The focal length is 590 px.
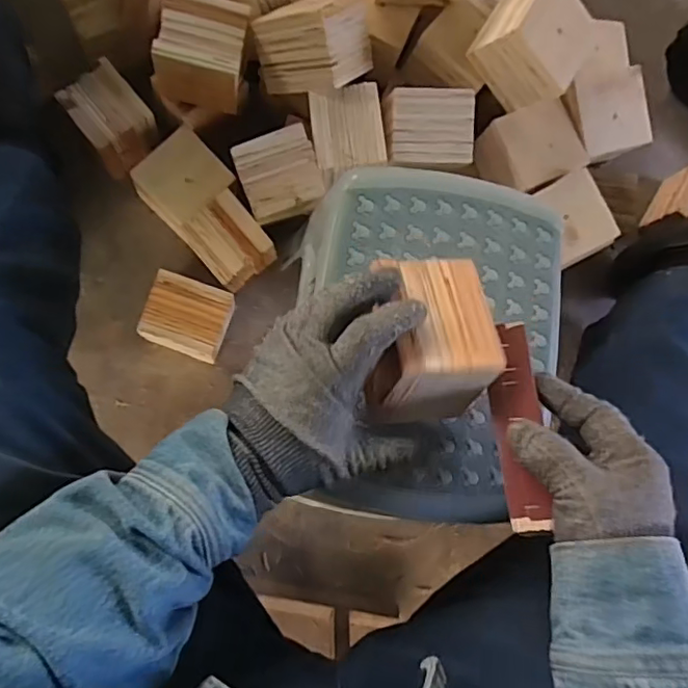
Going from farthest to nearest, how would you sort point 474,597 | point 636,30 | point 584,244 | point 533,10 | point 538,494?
1. point 636,30
2. point 584,244
3. point 533,10
4. point 474,597
5. point 538,494

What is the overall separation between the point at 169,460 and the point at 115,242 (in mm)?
568

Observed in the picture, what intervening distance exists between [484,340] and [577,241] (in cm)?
37.5

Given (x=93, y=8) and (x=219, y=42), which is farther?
(x=93, y=8)

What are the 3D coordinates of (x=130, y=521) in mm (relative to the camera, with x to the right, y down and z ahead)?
(-115, 95, 309)

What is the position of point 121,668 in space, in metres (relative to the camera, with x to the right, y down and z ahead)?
(-0.113, 0.164, 0.287)

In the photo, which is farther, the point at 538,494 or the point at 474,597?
the point at 474,597

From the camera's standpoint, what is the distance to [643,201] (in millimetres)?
970

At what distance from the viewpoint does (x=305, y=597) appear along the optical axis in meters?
0.770

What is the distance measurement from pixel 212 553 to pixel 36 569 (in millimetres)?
94

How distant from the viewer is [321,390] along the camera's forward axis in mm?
371

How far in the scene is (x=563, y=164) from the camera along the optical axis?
74.6cm

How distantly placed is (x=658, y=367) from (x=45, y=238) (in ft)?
2.253

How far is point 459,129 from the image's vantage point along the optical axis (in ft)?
2.315

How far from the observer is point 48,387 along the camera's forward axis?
0.402 metres

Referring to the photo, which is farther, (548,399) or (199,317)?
(199,317)

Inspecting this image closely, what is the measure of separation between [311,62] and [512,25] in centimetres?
22.2

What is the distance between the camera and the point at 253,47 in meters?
0.688

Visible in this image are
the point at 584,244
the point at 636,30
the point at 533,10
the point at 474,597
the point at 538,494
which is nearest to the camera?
the point at 538,494

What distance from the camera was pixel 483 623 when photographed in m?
0.466

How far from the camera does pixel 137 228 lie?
2.754 feet

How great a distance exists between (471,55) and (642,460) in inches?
20.68

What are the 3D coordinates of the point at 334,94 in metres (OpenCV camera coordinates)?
(-0.013, -0.283, 0.683)
